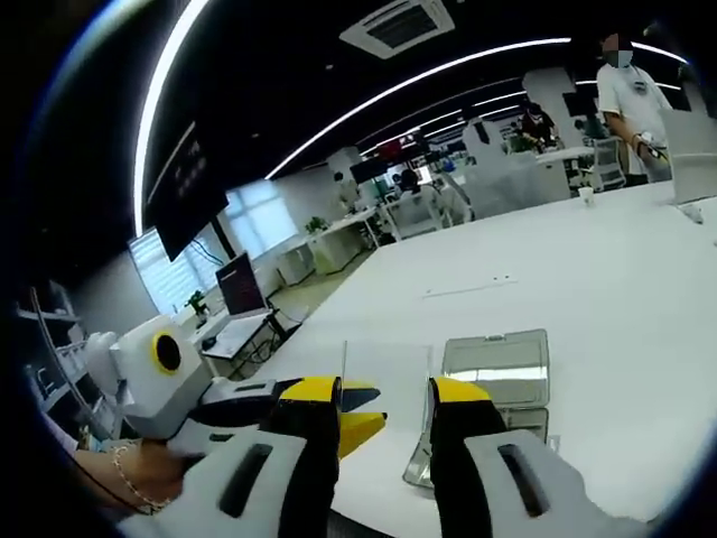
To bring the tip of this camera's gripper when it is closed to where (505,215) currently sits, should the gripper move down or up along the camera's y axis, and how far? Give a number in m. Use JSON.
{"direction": "up", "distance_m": 0.332}

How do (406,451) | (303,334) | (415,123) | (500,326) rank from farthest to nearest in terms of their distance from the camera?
(415,123), (303,334), (500,326), (406,451)

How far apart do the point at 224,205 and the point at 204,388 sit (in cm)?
69.2

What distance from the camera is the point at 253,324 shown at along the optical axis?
78.7 cm

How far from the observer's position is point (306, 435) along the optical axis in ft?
0.197

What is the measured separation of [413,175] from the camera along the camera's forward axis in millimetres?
2268

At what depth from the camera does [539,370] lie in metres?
0.243

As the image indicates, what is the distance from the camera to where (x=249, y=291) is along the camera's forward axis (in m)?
0.830

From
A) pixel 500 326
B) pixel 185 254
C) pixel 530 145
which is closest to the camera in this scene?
pixel 500 326

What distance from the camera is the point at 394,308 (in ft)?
2.274

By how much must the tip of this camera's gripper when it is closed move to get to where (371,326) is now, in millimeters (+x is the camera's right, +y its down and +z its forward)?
(-25, 96, 531)

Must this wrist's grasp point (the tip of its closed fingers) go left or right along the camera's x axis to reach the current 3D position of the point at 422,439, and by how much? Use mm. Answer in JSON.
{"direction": "right", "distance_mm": 50}

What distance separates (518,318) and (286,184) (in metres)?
5.886

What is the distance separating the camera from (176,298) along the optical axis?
3.013 m

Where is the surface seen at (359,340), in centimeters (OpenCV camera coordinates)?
(-4.6, 18.0, 61.9)

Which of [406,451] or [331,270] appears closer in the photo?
[406,451]

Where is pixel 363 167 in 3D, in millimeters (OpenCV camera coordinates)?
(-215, -1790, 3714)

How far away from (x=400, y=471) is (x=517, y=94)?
20.754 ft

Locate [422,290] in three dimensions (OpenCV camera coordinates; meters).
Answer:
(0.143, 0.053, 0.715)

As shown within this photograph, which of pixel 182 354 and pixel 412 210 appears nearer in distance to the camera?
pixel 182 354

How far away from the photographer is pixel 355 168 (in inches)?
147.80

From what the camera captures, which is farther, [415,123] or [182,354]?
[415,123]

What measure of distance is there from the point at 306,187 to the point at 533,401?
20.540ft

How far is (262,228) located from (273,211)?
0.520 meters

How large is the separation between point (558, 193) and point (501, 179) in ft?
5.612

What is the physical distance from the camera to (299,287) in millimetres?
4457

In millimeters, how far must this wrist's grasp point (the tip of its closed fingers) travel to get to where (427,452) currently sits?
226
